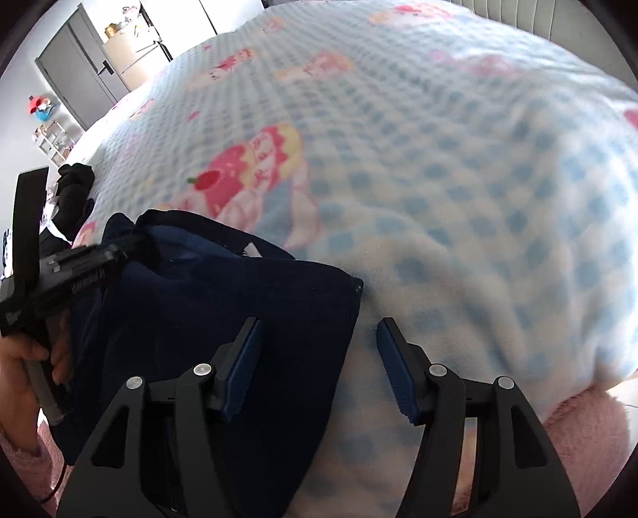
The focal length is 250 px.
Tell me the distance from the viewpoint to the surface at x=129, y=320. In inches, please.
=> 5.4 in.
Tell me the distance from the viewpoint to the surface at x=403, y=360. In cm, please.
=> 8.3 cm.
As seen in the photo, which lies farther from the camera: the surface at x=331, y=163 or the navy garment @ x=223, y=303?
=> The surface at x=331, y=163.
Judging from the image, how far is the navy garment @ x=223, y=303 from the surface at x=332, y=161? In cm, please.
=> 14.1 cm.
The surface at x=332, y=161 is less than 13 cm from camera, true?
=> No.
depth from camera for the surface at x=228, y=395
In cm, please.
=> 6.8 cm.
